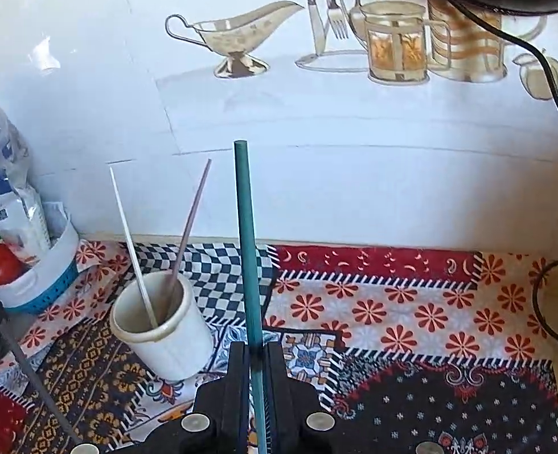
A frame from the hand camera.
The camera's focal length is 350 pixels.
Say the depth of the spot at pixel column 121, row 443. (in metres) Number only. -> 0.290
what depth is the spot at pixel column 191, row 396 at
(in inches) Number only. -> 13.1
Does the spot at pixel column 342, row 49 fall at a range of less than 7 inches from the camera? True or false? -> false
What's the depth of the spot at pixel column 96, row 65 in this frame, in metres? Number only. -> 0.337
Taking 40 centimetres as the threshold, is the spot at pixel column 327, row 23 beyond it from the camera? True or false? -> false
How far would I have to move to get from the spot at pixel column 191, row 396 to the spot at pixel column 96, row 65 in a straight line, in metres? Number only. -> 0.388
